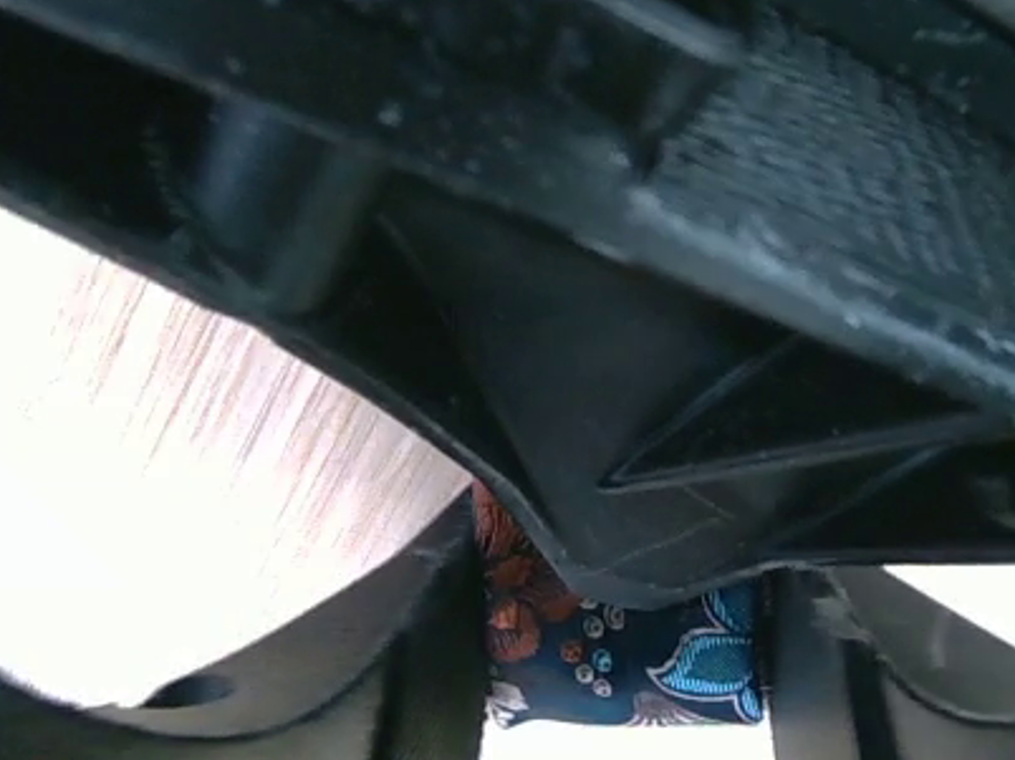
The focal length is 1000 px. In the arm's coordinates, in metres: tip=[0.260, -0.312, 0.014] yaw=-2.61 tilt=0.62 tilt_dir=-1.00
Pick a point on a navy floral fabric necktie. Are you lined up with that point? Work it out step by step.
Navy floral fabric necktie: pixel (571, 657)
Spot straight below the gripper: (634, 490)
Offset right in the picture ≈ -0.007 m
Offset up in the picture ≈ -0.012 m
Picture right, in the arm's axes = (cos(yaw), sin(yaw)) = (cos(-2.61), sin(-2.61)) = (-0.862, -0.507)
Picture up, in the arm's axes = (-sin(yaw), cos(yaw)) = (0.507, -0.862)
Move = offset right · picture right + offset up · picture up = -0.007 · (-0.862, -0.507) + (-0.012) · (0.507, -0.862) = (0.000, 0.014) m
New position = tip + move = (0.260, -0.312) + (0.000, 0.014) = (0.260, -0.298) m
Distance to move = √(0.000² + 0.014²) = 0.014 m
Lined up (within 0.02 m)? 0.014 < 0.02, so yes
